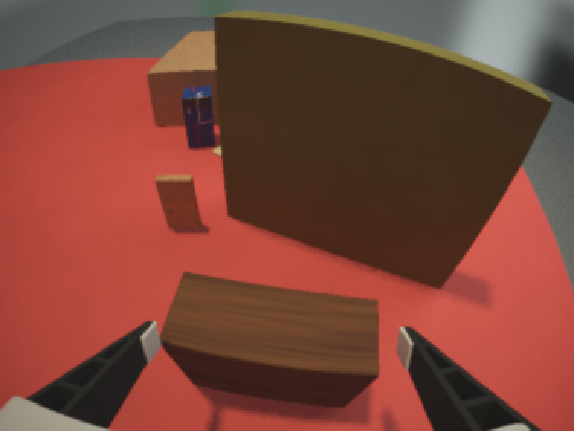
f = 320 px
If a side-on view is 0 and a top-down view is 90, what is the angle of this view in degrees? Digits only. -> 45
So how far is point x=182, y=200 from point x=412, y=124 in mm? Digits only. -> 198
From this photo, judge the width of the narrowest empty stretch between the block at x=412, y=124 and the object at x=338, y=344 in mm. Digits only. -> 87
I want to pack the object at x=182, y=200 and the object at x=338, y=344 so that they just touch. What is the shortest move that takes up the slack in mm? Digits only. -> 107
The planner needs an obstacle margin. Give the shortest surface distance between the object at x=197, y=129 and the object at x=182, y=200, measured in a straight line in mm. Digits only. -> 129
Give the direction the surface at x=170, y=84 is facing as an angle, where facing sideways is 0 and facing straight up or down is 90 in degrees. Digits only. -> 0
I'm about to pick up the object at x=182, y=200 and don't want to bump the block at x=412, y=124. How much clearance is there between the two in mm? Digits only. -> 27
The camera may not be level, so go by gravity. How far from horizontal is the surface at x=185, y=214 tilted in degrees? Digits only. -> 90
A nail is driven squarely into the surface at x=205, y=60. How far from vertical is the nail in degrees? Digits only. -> 0
